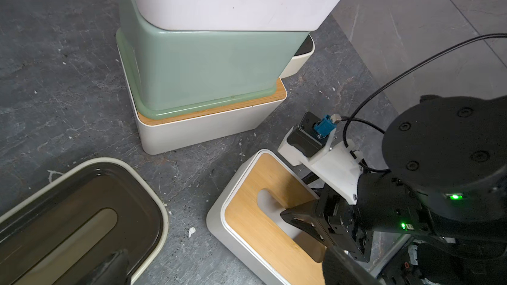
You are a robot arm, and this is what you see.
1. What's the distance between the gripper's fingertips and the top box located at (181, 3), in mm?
Roughly 147 mm.
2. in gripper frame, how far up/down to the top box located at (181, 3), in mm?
Up by 108 mm.
